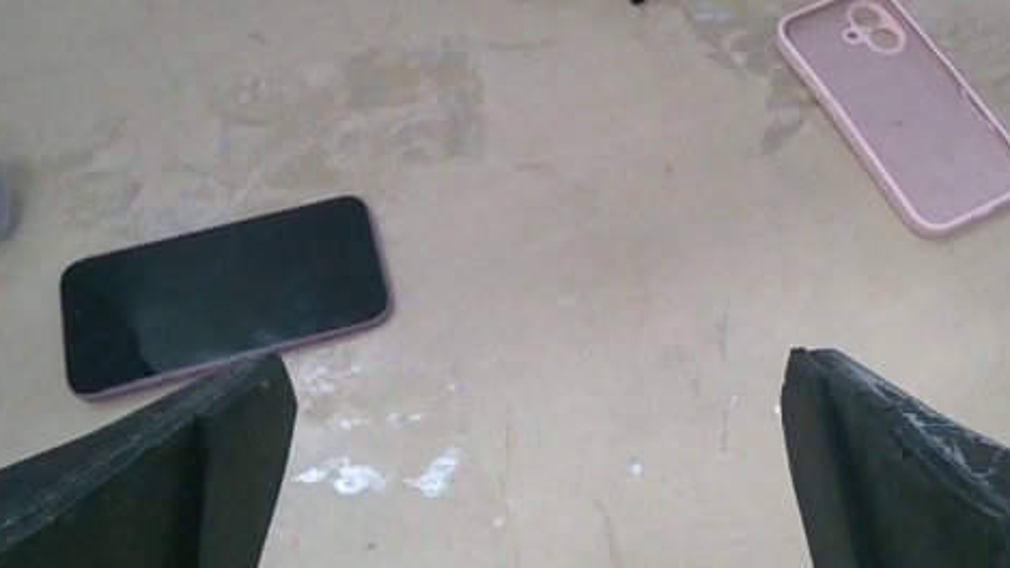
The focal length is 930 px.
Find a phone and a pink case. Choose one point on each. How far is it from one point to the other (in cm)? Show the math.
Phone: pixel (255, 287), depth ≈ 43.4 cm
Pink case: pixel (940, 153), depth ≈ 49.2 cm
Difference in the image plane ≈ 35.0 cm
Depth difference = 49.2 − 43.4 = 5.8 cm
Total distance = √(difference in the image plane² + depth difference²) = √(35.0² + 5.8²) = 35.5 cm
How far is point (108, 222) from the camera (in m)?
0.46
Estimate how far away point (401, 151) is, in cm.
48.2
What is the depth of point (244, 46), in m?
0.51
